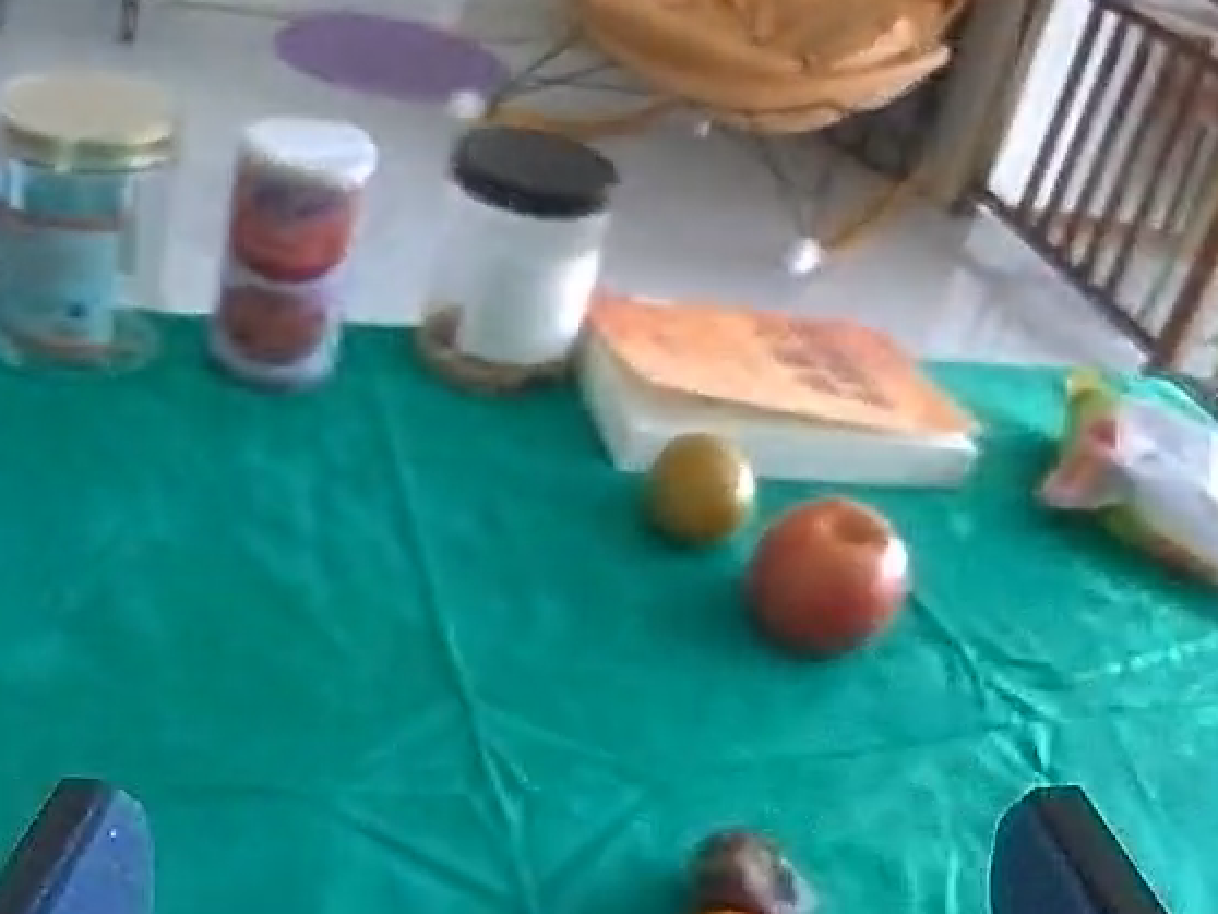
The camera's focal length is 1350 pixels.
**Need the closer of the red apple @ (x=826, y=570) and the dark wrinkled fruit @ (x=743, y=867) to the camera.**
dark wrinkled fruit

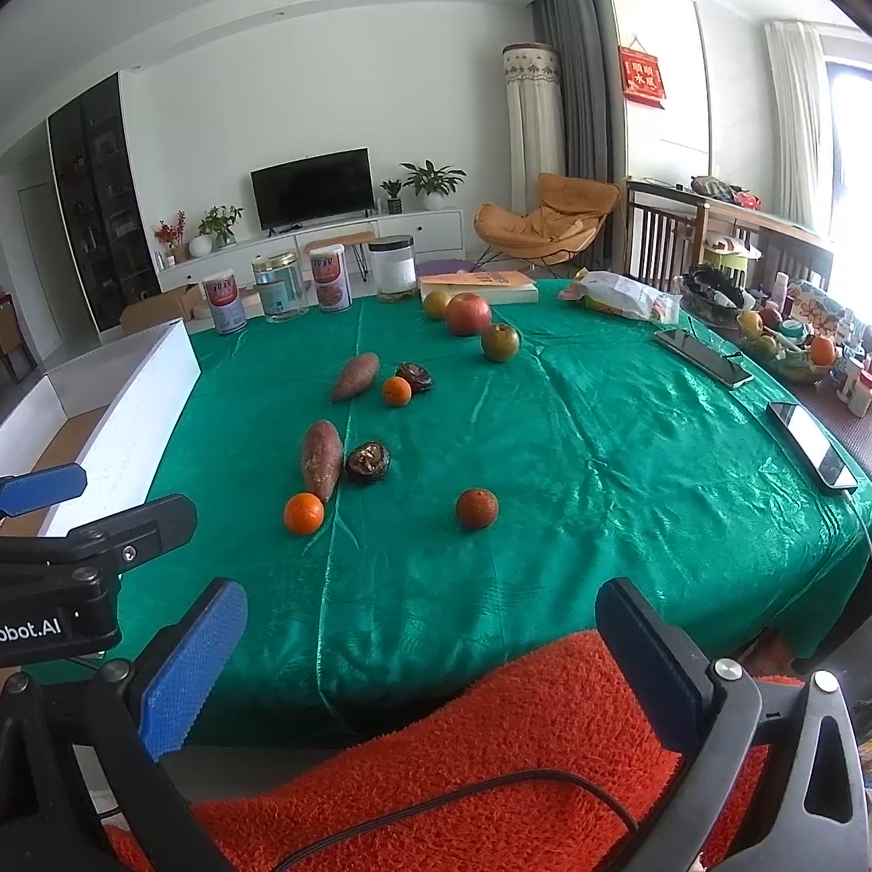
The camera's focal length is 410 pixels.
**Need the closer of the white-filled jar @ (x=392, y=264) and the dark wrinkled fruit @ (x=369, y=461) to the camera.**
dark wrinkled fruit

